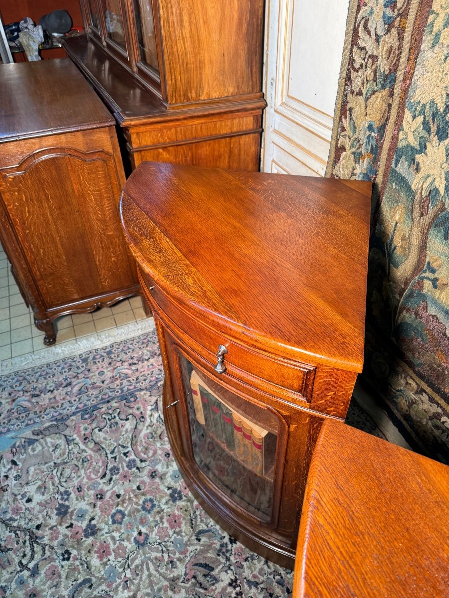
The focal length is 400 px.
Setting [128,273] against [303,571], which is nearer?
[303,571]

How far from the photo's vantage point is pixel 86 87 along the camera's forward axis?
1.41 meters

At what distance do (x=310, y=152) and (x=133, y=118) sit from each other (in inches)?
18.5

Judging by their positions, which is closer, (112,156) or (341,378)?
(341,378)

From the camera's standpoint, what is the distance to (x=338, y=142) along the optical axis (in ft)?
2.77

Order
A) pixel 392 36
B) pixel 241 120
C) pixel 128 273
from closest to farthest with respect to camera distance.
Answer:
pixel 392 36 < pixel 241 120 < pixel 128 273

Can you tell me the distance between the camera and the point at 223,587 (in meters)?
0.91

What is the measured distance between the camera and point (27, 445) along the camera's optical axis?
1192 millimetres

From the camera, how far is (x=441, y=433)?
2.59ft

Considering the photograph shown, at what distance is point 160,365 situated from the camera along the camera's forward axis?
1421mm

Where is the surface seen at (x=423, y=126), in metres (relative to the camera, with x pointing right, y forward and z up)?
(0.32, 0.65, 0.28)

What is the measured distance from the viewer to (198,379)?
0.76m

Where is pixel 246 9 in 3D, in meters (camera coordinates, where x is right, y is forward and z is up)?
(0.06, 0.99, 0.72)

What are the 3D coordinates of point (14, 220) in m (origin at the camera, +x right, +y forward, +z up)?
(-0.65, 1.23, 0.24)

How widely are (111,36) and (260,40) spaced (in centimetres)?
79

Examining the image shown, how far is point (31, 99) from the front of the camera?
1313 millimetres

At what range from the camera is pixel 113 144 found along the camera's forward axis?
1215 millimetres

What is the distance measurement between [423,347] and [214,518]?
647 millimetres

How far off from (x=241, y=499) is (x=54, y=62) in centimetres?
182

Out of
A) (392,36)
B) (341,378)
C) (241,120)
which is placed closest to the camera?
(341,378)

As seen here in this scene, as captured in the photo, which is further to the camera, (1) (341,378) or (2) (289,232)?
(2) (289,232)

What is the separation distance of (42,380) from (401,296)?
1.18 metres

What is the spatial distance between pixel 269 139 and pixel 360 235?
64 centimetres
